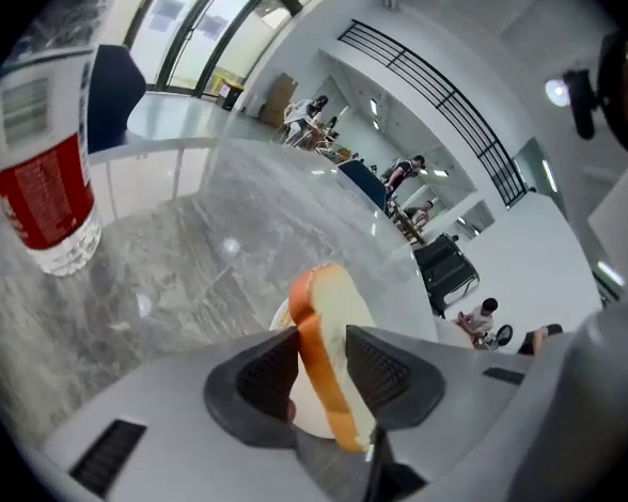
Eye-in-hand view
[INFO] point (396,179) distance to camera: 2.2 m
[INFO] point (256,213) distance to camera: 0.2 m
[INFO] point (298,131) distance to camera: 2.3 m
[INFO] point (405,115) distance to camera: 2.7 m
[INFO] point (340,102) distance to camera: 3.9 m
[INFO] point (309,97) distance to camera: 3.4 m
[INFO] 3D dist point (405,115) to point (465,304): 4.2 m
